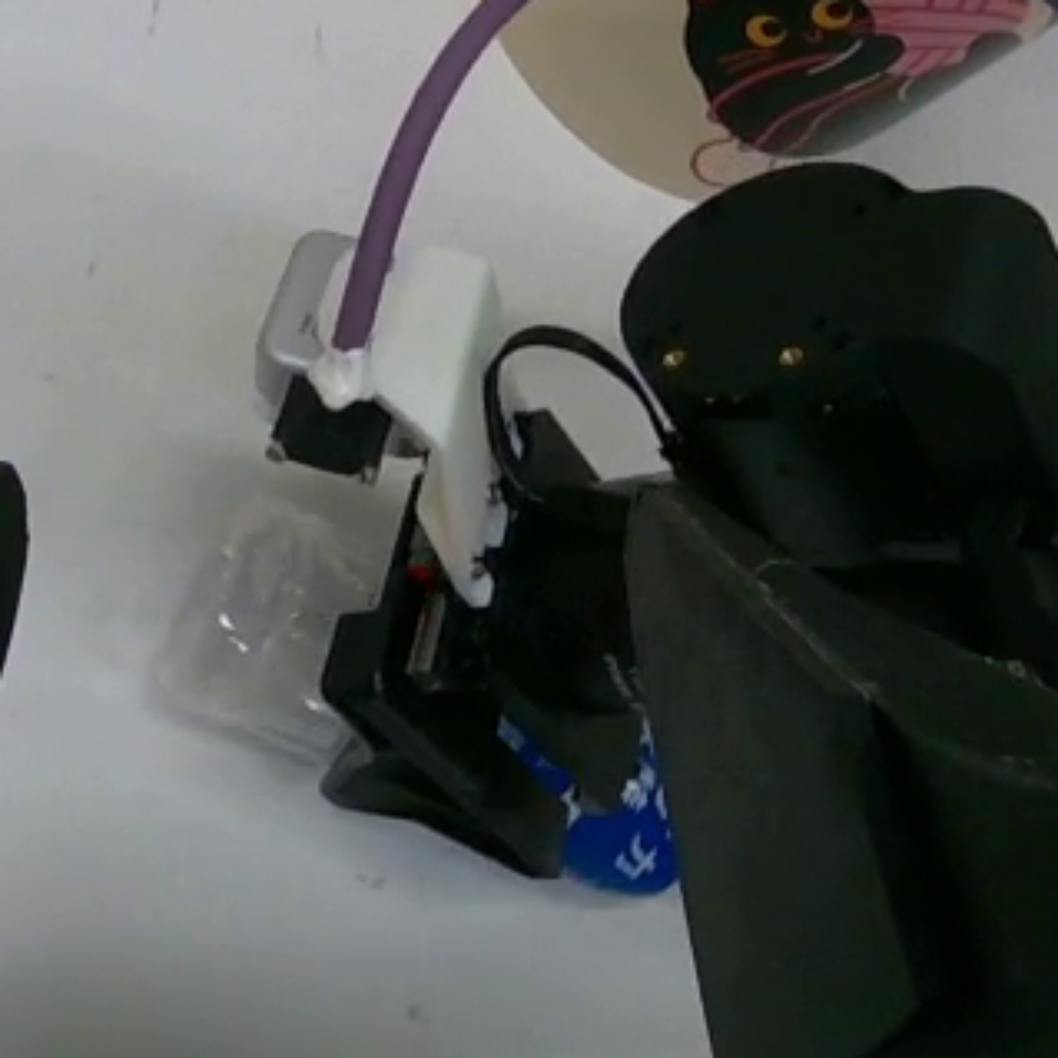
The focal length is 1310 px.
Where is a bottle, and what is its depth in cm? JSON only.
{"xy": [243, 628], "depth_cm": 40.7}
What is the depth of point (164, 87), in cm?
45.6
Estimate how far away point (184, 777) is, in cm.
38.5
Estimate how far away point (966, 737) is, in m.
0.074
